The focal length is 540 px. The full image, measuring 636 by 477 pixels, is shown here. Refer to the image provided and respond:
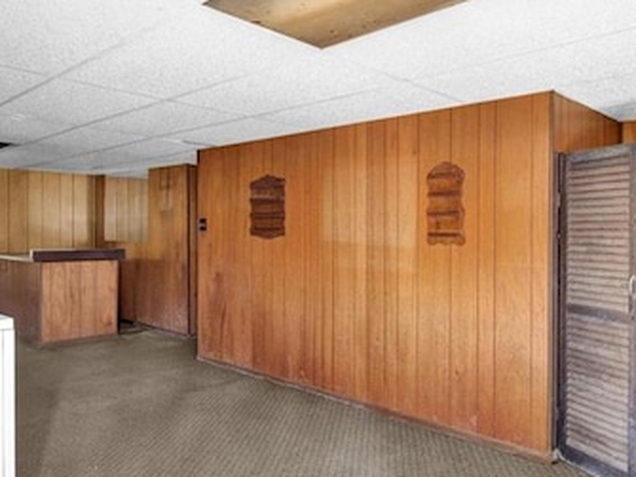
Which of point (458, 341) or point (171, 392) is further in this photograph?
point (171, 392)

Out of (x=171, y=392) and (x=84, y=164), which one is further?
(x=84, y=164)

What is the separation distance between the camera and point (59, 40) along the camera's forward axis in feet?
7.45

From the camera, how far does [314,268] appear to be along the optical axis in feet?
14.5

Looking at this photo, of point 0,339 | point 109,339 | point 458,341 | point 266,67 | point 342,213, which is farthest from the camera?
point 109,339

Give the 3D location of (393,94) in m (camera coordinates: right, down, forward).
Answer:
(0.45, -0.86, 3.19)

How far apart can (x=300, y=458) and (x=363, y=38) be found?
234 cm

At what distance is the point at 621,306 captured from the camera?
2.84 meters

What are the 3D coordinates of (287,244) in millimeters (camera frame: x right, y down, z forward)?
(-266, 47, 4643)

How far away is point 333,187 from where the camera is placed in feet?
14.0

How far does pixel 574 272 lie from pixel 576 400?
2.39ft

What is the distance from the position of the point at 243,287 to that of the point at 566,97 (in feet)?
10.3

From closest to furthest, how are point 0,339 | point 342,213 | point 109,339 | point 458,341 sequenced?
point 0,339 → point 458,341 → point 342,213 → point 109,339

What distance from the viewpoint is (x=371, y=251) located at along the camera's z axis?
13.2ft

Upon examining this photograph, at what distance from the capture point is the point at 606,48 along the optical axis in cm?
237

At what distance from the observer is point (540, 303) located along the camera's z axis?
10.2 ft

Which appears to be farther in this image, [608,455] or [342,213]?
[342,213]

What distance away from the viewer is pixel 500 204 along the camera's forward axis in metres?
3.30

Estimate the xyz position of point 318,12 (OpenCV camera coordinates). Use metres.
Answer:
(0.00, -0.84, 1.99)

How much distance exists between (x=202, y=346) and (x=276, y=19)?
4.08 metres

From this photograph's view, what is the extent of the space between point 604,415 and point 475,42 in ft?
6.79

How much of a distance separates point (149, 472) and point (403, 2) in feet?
8.71

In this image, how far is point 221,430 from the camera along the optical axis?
357 centimetres
